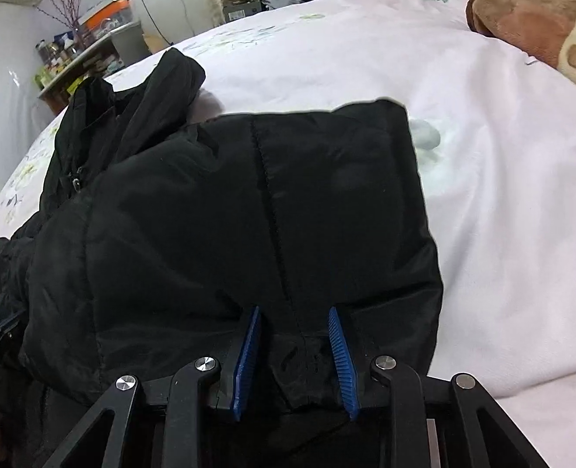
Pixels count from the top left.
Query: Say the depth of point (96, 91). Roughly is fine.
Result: 30 cm.
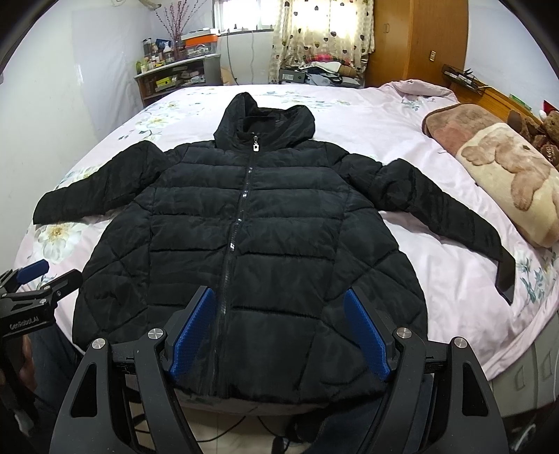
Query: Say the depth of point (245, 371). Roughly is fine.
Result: 19 cm.
